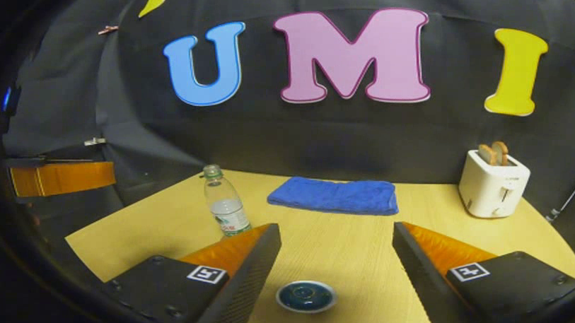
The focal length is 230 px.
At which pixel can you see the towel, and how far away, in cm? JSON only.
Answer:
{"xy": [334, 196], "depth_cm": 61.1}

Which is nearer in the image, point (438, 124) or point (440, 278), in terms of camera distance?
point (440, 278)

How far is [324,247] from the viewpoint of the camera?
17.38 inches

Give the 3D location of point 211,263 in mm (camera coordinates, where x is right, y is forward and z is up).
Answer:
(-41, 99, -58)

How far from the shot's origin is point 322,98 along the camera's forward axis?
0.573 m

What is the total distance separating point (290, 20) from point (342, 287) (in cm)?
68.7

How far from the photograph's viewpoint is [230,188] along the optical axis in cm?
40.8

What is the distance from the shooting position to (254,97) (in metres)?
0.648

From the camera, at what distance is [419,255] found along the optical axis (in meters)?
0.091

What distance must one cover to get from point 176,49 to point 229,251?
2.729 feet

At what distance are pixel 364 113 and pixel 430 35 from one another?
0.966 feet

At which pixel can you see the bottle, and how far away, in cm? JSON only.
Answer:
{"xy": [223, 209], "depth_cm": 39.3}

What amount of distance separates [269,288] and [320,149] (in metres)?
0.461

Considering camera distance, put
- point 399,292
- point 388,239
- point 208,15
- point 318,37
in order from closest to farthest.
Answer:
point 399,292 → point 388,239 → point 318,37 → point 208,15

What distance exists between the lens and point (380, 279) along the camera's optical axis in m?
0.322

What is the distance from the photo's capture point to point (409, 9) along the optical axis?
0.362 metres

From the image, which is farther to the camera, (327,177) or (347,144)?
(327,177)

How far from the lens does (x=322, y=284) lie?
33.0cm

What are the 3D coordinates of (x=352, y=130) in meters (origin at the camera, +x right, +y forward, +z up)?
(0.178, 0.597, 0.097)
